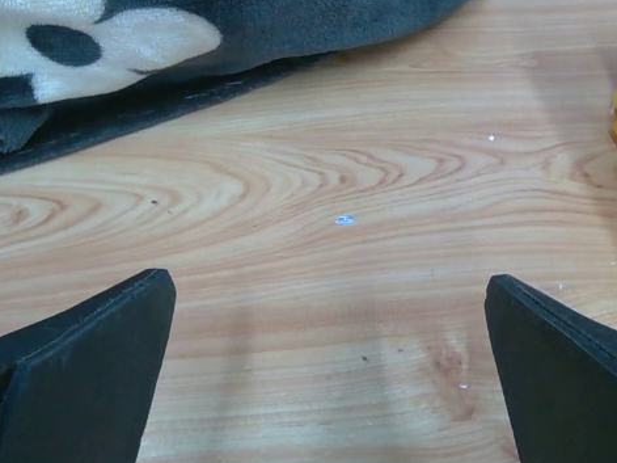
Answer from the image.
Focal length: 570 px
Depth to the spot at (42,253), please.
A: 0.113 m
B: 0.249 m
B: 0.249 m
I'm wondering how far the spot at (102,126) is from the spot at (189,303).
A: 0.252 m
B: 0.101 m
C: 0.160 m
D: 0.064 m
B: 0.101 m
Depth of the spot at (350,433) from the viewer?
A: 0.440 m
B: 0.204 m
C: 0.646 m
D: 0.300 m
B: 0.204 m
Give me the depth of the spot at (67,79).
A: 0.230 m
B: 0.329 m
A: 0.230 m
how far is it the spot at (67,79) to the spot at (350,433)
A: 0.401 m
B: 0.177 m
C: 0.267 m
B: 0.177 m
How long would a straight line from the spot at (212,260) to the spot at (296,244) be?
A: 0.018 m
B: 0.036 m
B: 0.036 m
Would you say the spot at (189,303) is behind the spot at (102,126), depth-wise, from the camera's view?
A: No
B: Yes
A: No
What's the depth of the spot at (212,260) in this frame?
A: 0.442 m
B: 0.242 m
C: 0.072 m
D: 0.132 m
B: 0.242 m
